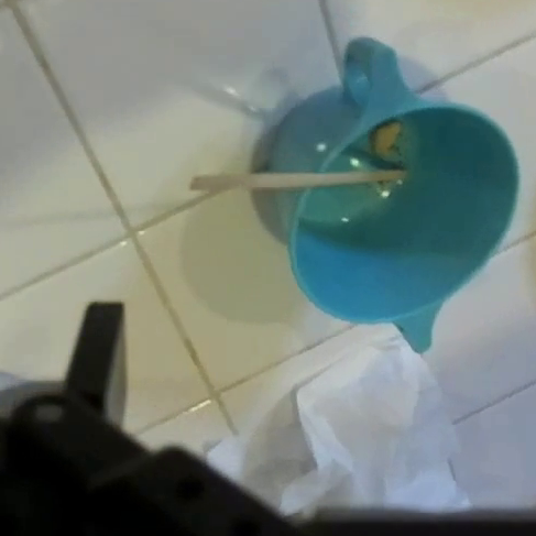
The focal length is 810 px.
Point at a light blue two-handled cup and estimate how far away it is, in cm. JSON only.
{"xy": [455, 206], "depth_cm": 34.7}
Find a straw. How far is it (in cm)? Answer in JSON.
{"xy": [297, 181], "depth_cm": 31.1}
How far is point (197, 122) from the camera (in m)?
0.335
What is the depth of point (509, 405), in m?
0.493
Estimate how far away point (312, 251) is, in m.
0.347
